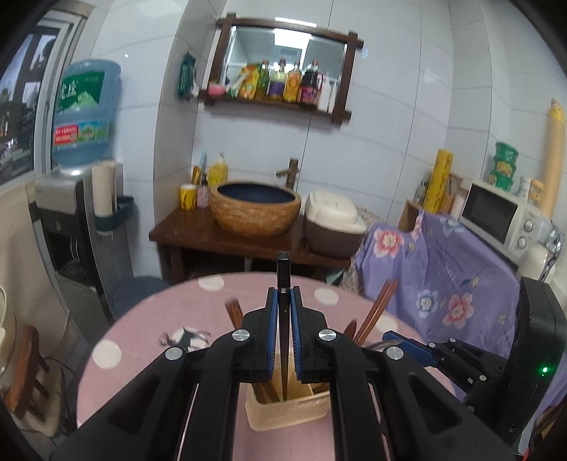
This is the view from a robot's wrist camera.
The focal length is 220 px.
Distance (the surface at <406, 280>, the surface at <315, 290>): 0.44 meters.
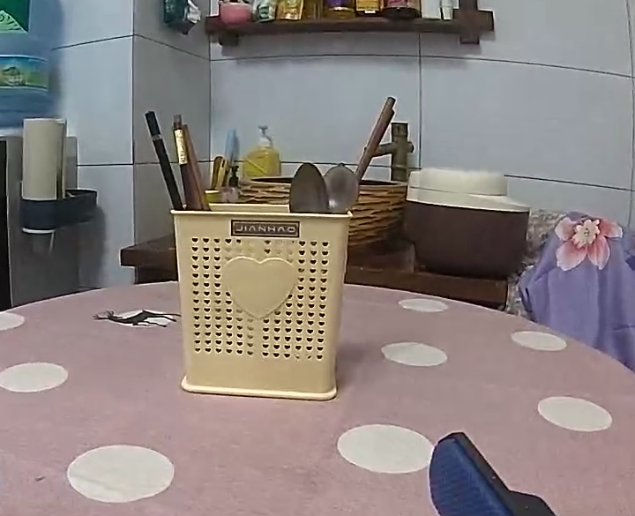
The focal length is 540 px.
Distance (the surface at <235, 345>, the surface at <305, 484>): 0.15 meters.
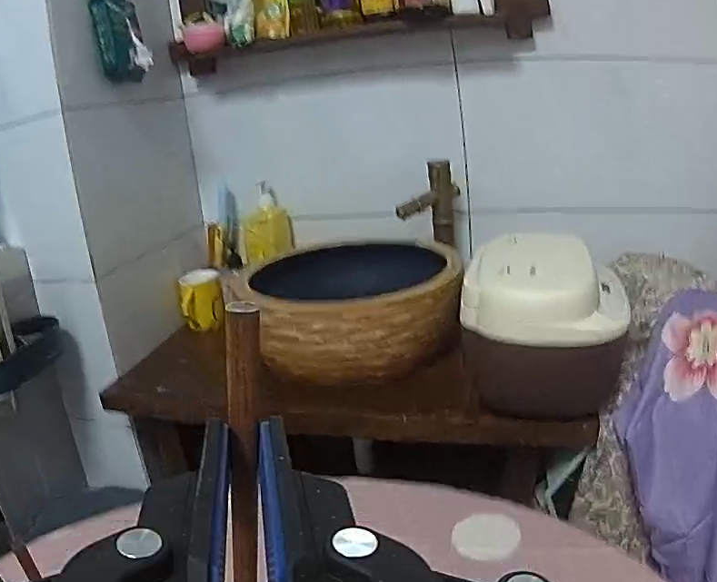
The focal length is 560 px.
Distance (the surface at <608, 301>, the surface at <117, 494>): 0.92 meters.
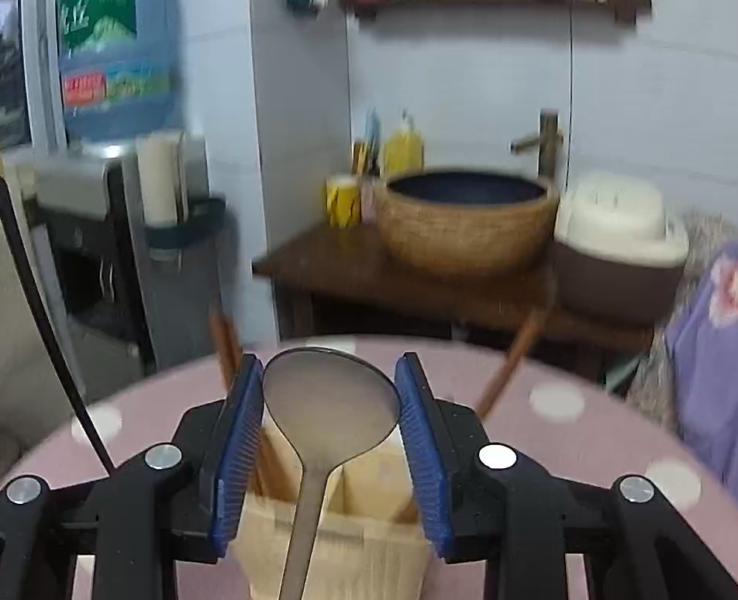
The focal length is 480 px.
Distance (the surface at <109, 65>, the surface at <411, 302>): 0.74 meters.
